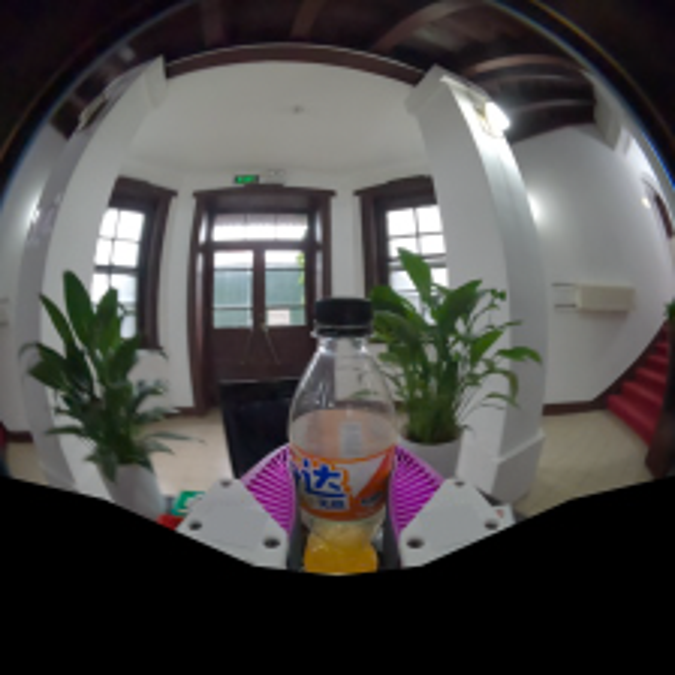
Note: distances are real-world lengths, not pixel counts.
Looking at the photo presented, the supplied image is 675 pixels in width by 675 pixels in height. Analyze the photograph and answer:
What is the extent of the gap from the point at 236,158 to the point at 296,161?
2.720ft

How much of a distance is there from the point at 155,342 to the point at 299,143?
10.044 ft

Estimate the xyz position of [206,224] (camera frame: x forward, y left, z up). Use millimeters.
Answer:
(3122, 1866, 1568)

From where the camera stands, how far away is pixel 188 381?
2962 millimetres

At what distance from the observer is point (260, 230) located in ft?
11.501

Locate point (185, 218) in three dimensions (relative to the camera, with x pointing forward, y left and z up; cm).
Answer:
(283.7, 207.3, 158.4)

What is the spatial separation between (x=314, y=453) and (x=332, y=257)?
3.493 meters

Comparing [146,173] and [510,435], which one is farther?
[146,173]

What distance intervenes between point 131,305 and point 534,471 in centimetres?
446.5

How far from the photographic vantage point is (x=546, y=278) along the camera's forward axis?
7.405 ft

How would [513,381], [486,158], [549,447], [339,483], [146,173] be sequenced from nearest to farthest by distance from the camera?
[339,483], [513,381], [486,158], [549,447], [146,173]

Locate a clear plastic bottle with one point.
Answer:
[345,438]

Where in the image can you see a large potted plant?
(100, 378)

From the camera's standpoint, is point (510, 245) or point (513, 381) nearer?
point (513, 381)

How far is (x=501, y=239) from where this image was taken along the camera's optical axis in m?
1.004

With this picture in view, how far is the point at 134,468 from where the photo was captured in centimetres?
33.9

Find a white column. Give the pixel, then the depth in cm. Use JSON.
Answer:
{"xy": [483, 212], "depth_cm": 108.3}

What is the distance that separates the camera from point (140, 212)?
2.525 m

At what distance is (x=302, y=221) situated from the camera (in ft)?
11.990

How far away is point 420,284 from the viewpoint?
578mm
